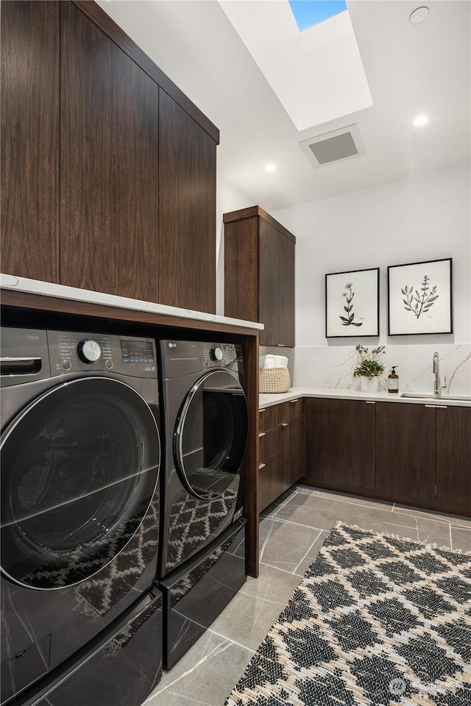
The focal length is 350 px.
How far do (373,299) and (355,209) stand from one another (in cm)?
94

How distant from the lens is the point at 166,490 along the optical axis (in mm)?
1202

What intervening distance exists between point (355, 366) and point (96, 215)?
2.83 meters

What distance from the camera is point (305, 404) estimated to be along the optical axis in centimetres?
310

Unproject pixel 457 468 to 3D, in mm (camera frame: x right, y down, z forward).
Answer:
(1601, 831, 2549)

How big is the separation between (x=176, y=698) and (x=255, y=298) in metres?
2.52

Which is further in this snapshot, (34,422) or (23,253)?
(23,253)

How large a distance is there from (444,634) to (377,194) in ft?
11.1

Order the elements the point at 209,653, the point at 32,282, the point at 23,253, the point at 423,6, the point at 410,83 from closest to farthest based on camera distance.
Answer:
the point at 32,282 → the point at 23,253 → the point at 209,653 → the point at 423,6 → the point at 410,83

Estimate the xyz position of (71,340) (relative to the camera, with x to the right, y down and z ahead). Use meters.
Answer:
(-0.41, -0.03, 0.89)

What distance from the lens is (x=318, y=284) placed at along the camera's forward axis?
3732 mm

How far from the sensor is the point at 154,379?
3.77 feet

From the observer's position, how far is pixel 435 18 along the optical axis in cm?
175

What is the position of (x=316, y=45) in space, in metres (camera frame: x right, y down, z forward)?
(0.46, -1.76, 2.02)

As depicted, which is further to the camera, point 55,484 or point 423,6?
point 423,6

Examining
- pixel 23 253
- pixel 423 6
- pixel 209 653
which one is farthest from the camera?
pixel 423 6

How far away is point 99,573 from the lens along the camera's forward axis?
0.97 m

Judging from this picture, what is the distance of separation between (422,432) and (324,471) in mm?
838

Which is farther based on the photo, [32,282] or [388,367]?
[388,367]

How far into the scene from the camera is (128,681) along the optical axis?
107cm

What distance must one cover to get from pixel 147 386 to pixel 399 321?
2826mm

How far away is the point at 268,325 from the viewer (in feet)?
10.6

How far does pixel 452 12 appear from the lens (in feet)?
5.64
